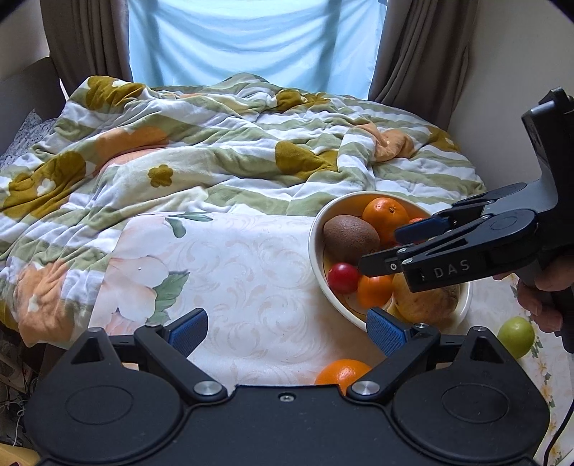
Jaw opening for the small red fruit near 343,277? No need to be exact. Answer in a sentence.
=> From the image, the width of the small red fruit near 343,277 is estimated at 31 millimeters.
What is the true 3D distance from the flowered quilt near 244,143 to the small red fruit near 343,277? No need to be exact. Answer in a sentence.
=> The vector from the flowered quilt near 244,143 to the small red fruit near 343,277 has a length of 558 millimeters.
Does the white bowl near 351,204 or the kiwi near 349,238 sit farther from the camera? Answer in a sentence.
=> As for the white bowl near 351,204 and the kiwi near 349,238, the farther away is the white bowl.
